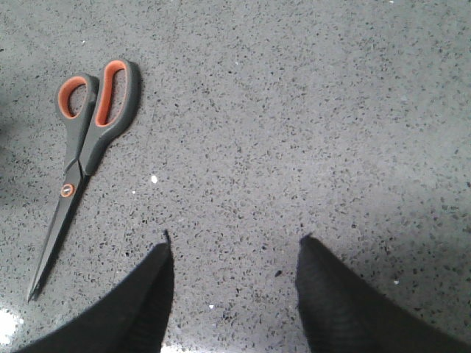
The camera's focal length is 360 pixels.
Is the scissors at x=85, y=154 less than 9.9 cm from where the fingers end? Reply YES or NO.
NO
